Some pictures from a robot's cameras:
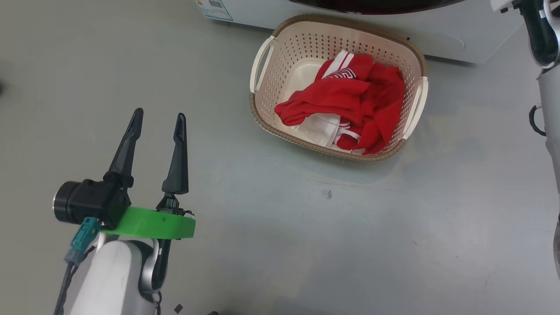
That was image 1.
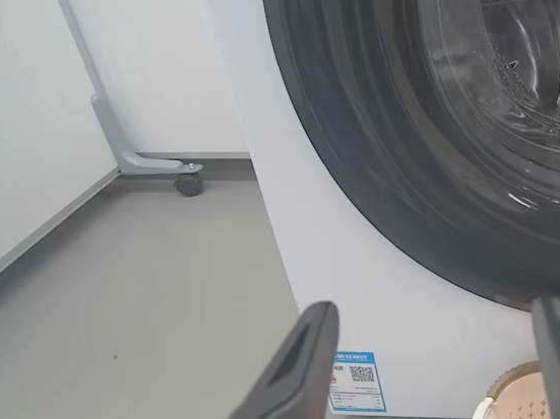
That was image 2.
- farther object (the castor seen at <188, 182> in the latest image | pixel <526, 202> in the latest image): the castor seen at <188, 182> in the latest image
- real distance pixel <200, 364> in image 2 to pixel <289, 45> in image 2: 52.2 centimetres
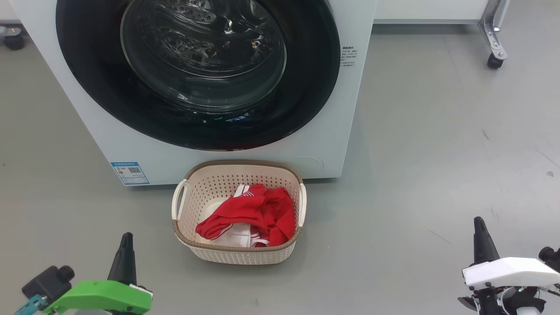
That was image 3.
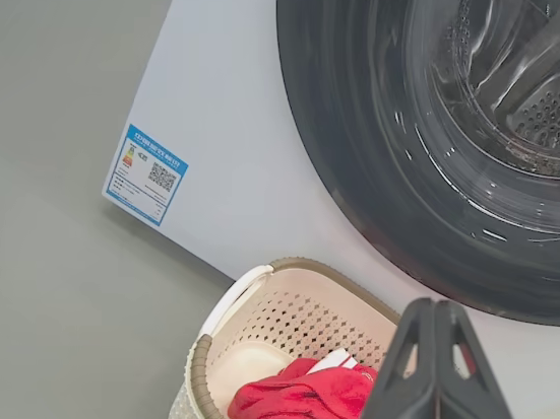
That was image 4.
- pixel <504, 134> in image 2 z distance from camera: 35.9 centimetres
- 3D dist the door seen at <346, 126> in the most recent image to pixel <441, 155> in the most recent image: 9.3 centimetres
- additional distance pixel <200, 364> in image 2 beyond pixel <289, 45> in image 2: 39.9 centimetres
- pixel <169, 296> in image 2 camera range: 88.5 centimetres
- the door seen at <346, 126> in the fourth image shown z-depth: 40.9 centimetres
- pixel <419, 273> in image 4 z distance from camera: 44.8 centimetres
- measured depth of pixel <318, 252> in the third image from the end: 44.9 centimetres
